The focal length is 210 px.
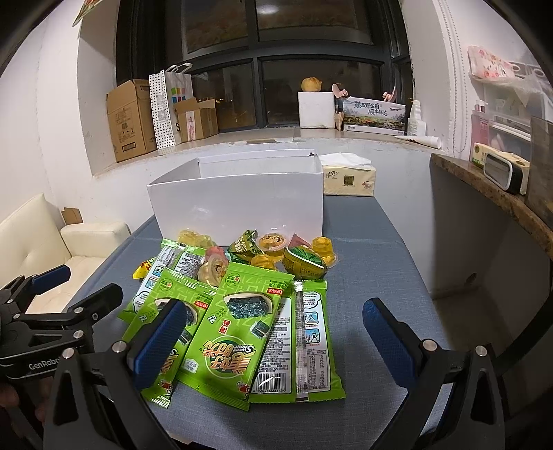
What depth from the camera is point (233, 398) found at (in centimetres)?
14.0

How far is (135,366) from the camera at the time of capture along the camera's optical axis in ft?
0.181

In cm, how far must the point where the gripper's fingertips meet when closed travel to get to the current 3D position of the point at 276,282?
8.4

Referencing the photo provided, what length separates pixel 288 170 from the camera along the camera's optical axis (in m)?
0.459

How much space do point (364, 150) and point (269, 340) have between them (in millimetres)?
581

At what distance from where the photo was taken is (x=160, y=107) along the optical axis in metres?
0.738

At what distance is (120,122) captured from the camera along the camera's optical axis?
27.68 inches

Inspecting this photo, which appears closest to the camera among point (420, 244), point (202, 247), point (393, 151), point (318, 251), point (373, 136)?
point (318, 251)

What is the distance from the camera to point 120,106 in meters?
0.654

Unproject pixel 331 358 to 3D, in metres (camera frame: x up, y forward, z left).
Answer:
(-0.107, 0.165, -0.053)

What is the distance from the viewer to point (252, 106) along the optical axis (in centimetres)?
97.9

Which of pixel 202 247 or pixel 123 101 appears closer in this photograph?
pixel 202 247

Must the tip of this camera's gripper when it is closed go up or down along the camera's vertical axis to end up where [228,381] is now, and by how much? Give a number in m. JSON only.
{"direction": "down", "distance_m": 0.083}

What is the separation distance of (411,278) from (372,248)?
8.4 centimetres

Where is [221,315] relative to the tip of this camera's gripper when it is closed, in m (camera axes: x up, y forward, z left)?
(-0.038, 0.068, 0.051)

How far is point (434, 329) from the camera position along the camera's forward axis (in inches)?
6.88

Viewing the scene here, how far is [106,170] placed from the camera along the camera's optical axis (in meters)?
0.703

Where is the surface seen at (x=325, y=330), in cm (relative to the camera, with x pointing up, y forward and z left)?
(-8.8, 18.9, -5.2)

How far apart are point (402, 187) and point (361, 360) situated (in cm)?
61.1

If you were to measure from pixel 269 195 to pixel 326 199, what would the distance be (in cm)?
23.0

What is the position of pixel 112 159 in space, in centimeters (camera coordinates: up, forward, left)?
(40.3, 79.5, 80.7)

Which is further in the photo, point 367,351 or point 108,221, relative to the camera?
point 108,221

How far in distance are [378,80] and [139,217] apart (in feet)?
4.478

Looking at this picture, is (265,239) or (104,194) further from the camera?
(104,194)

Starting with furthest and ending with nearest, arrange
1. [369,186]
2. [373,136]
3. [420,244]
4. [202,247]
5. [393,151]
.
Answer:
1. [420,244]
2. [373,136]
3. [393,151]
4. [369,186]
5. [202,247]

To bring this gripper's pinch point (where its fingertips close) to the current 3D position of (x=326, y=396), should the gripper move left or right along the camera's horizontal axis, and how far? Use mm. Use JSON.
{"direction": "right", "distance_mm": 42}

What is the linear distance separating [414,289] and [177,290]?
29.3 centimetres
